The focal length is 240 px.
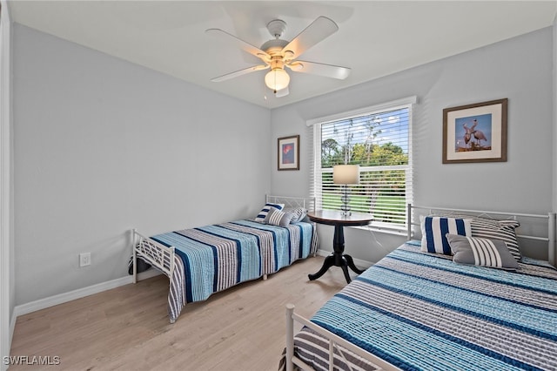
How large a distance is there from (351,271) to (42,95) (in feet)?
12.3

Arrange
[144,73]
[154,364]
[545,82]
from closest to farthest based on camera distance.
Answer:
[154,364], [545,82], [144,73]

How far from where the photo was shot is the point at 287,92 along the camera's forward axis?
251cm

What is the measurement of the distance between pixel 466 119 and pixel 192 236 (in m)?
3.20

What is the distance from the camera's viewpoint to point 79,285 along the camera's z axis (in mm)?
2441

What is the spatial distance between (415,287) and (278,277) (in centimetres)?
178

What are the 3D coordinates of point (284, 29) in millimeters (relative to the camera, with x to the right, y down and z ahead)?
(47, -1290, 2014)

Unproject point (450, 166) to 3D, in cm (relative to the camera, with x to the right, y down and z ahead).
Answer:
(181, -20, 257)

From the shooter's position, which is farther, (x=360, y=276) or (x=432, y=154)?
(x=432, y=154)

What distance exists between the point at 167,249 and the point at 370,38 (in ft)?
8.84

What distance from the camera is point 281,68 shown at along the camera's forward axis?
2076 millimetres

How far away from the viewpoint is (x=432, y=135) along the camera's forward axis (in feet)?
8.85

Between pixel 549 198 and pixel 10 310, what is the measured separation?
4.52 meters

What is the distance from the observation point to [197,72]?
2.97 m

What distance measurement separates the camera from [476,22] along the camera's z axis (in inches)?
79.4

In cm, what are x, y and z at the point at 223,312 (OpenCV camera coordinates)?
(-51, 116, 223)

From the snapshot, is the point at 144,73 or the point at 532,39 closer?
the point at 532,39

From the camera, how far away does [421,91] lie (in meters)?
2.77

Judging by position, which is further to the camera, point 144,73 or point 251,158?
point 251,158

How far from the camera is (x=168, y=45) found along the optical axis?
2.39m

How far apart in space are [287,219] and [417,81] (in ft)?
7.54

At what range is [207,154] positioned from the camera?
11.6 feet

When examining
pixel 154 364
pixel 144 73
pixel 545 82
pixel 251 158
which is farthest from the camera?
pixel 251 158
